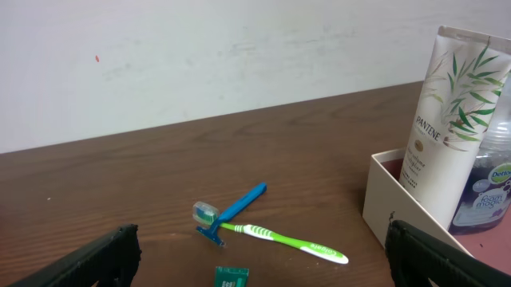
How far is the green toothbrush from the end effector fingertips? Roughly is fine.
About 238 millimeters.
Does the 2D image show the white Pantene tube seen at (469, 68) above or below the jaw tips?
The white Pantene tube seen at (469, 68) appears above the jaw tips in the 2D image.
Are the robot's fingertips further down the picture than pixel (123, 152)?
Yes.
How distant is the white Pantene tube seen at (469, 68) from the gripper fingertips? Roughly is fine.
It measures 184 millimeters.
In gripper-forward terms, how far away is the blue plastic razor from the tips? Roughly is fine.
That'd be 225 millimeters.
